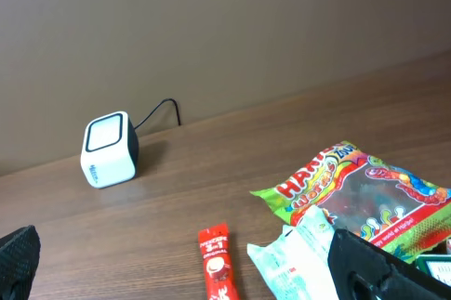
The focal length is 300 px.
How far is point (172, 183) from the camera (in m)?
0.470
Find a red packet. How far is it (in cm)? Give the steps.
Pixel: (218, 270)
Endpoints: (204, 265), (231, 261)
Size in the image = √((231 − 204)² + (265 − 261)²) = 27 px
Actual size ≈ 2.6 cm
Depth = focal length × actual size ÷ size in the image = 300 × 2.6 ÷ 27 = 28.9 cm
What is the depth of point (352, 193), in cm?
29.0
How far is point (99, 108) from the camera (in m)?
0.655
